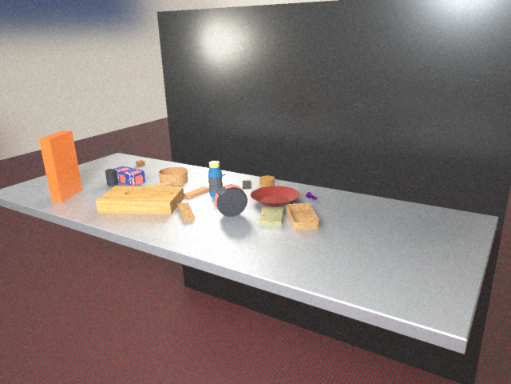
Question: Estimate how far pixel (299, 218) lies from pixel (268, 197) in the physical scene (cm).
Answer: 17.4 cm

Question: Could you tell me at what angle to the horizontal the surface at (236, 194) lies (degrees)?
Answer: 89°

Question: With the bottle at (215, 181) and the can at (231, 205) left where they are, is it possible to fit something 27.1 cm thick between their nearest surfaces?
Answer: no

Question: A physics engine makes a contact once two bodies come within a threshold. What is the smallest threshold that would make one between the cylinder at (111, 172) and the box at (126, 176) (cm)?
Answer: 1.0 cm

